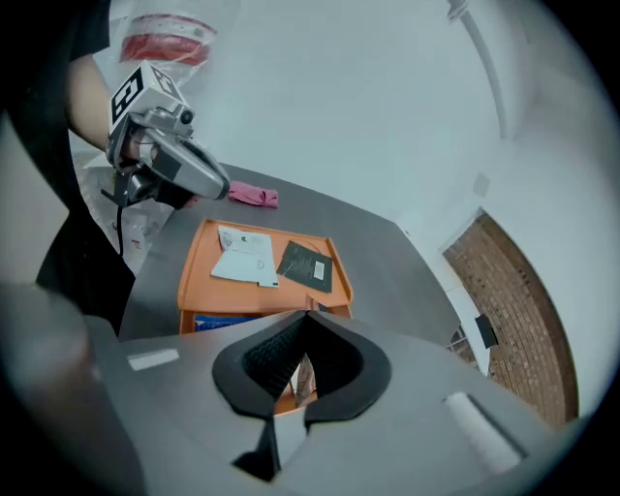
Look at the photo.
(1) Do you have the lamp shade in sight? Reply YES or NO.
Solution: NO
(2) At what distance from the camera does the dark packet located at (308, 265) appear? A rough figure will do. Spell it out. Write "n/a" for anything that's not in the picture.
Solution: two hundred thirty-six millimetres
(3) Locate an orange tray with one point. Write "n/a" for anything that's not in the picture.
Solution: (193, 261)
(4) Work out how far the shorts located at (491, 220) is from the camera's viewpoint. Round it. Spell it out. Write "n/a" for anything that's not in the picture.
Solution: n/a
